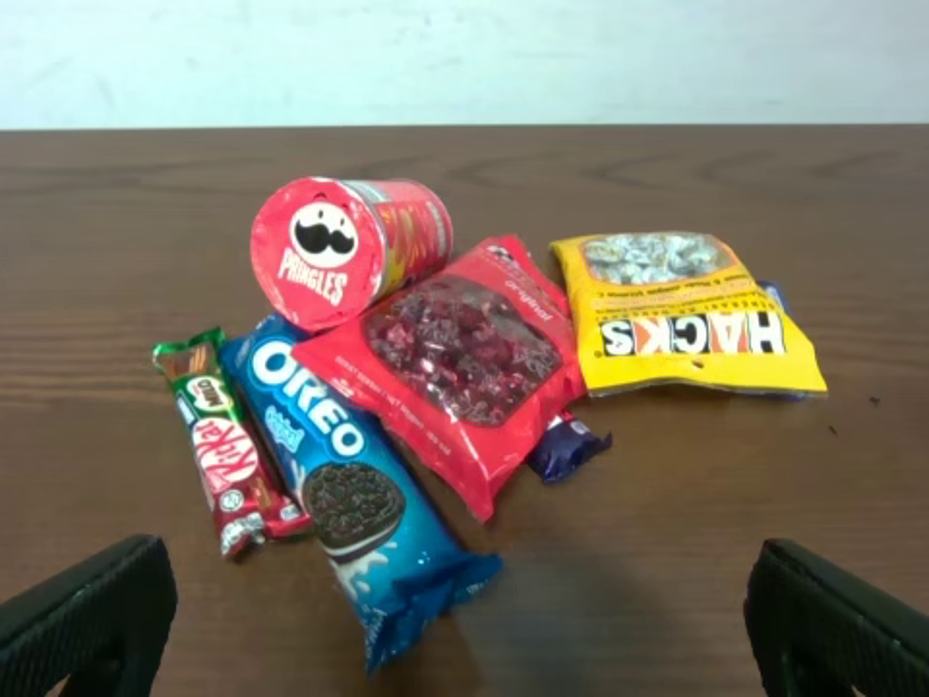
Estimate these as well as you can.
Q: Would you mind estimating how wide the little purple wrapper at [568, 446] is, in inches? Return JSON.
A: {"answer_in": 1.2}
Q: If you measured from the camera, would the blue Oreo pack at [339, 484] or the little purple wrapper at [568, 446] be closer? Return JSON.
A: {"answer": "blue Oreo pack"}
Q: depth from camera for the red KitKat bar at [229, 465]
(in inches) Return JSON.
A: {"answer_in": 10.3}
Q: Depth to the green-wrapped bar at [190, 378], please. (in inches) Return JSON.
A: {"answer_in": 11.7}
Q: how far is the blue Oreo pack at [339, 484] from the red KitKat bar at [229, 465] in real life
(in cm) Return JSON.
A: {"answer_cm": 6.0}
